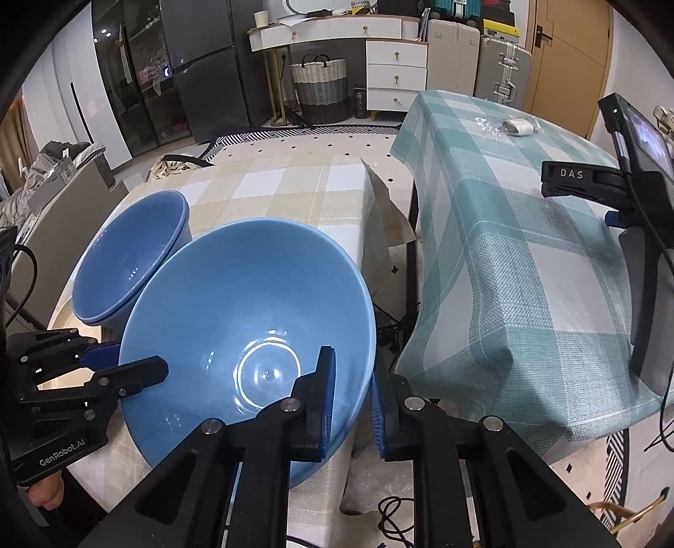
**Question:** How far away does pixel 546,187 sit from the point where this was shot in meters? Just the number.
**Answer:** 0.185

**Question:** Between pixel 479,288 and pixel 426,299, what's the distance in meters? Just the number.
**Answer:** 0.168

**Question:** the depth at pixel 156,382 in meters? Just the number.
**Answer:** 0.123

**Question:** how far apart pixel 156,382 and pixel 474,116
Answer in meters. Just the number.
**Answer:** 0.551

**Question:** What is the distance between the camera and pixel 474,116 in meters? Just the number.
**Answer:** 0.341

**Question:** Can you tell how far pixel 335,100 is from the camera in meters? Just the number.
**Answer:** 1.265

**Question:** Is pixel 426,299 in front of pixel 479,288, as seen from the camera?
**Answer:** no

